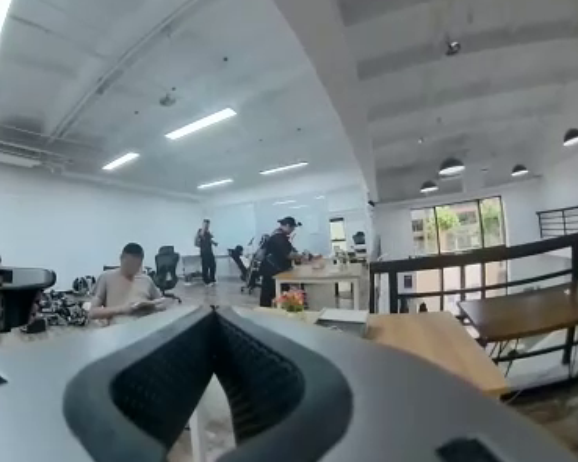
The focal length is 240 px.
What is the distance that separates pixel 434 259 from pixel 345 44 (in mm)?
1406

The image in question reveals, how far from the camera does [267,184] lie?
6458 millimetres

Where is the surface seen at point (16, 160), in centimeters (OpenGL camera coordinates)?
(-486.5, 111.7, -230.0)

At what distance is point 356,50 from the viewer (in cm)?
276.3

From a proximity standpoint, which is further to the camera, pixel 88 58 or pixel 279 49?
pixel 279 49

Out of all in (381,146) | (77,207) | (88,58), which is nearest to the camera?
(88,58)

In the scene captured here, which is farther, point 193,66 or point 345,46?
point 193,66

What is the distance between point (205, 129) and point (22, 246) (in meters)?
4.581

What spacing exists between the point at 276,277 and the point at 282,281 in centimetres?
10.9

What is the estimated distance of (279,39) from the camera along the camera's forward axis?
7.865ft

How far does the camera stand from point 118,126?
3.403 meters

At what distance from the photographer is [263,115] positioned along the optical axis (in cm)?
424.3

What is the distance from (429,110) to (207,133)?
4.857 metres

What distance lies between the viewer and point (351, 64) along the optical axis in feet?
3.838

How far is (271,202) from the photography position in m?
6.367

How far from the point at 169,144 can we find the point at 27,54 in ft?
11.932

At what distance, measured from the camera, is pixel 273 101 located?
3.805m

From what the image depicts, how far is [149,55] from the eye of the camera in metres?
2.057

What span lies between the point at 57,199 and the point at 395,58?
22.386ft

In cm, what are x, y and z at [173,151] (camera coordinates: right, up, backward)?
(-279.8, 195.1, -504.5)

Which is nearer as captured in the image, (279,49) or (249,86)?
(279,49)

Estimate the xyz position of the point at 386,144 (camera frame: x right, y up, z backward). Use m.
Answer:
(2.755, 2.257, -6.287)

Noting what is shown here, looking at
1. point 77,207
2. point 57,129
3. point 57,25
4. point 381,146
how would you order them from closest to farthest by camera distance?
point 57,25, point 57,129, point 77,207, point 381,146
